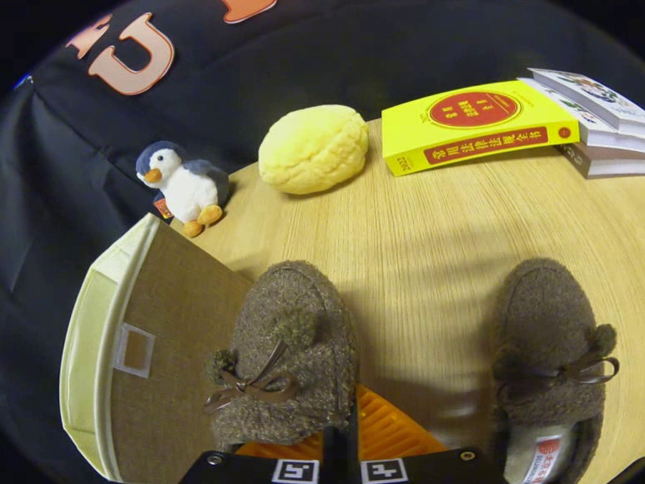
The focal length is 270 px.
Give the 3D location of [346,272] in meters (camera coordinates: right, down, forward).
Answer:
(0.026, 0.038, 0.295)

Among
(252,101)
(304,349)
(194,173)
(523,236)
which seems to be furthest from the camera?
(252,101)

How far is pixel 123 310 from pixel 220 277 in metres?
0.123

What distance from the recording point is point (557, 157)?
242mm

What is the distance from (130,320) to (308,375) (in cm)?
13.9

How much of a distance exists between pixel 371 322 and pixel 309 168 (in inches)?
8.94

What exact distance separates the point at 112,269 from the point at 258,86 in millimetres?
521

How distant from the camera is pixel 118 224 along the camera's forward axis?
75.5 centimetres

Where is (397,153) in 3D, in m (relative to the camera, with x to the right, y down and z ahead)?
(0.091, -0.129, 0.320)

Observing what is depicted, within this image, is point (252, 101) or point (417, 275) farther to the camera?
point (252, 101)

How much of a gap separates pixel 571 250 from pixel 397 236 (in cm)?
18.9

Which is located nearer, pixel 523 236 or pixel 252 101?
pixel 523 236

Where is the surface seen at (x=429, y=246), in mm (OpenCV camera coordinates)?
(108, 3, 264)

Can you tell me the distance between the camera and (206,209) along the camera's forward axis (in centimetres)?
49.0

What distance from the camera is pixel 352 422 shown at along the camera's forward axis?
0.088m

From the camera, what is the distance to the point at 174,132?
674 mm

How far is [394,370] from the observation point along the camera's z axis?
8.15 inches

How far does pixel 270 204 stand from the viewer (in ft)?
1.472

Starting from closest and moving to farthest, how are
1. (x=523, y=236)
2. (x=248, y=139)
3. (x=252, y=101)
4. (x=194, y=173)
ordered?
1. (x=523, y=236)
2. (x=194, y=173)
3. (x=252, y=101)
4. (x=248, y=139)

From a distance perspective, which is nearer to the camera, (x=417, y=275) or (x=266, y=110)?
(x=417, y=275)

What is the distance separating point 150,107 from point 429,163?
76.5cm

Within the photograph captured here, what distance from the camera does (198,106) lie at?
0.585 meters

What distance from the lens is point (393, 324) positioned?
23.5 cm
